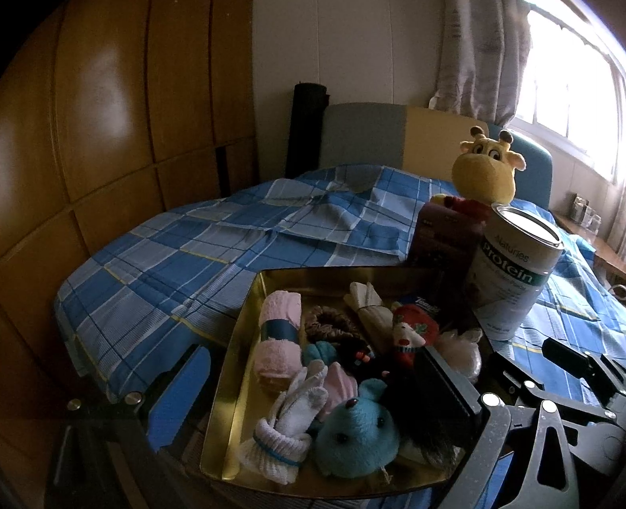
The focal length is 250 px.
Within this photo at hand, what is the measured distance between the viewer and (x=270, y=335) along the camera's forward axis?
25.8 cm

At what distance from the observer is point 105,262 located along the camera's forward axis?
477 mm

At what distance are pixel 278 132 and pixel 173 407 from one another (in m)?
1.50

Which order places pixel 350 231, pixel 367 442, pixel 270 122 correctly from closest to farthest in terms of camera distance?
pixel 367 442 → pixel 350 231 → pixel 270 122

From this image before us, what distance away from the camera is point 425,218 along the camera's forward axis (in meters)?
0.34

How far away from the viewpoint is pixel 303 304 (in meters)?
0.34

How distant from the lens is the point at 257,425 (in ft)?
0.53

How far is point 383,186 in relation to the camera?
0.71m

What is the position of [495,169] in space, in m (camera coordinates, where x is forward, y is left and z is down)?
(0.268, -0.265, -0.130)

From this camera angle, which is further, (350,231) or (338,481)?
(350,231)

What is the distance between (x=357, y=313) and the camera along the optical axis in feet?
0.99

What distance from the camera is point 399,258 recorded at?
434 millimetres

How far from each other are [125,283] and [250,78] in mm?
1376

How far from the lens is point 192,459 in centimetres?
15.4

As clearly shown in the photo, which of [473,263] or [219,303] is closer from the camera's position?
[473,263]

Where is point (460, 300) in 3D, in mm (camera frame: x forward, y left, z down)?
(276, -195, 57)

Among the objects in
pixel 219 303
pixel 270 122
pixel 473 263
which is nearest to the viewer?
pixel 473 263

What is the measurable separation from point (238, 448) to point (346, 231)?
46.7 centimetres

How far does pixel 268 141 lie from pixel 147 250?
3.653 feet

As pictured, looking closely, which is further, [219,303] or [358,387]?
[219,303]

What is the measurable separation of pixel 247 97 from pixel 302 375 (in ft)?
4.91

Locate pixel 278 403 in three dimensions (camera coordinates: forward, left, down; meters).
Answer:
(0.181, 0.030, 0.128)

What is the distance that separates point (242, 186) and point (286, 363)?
1301mm
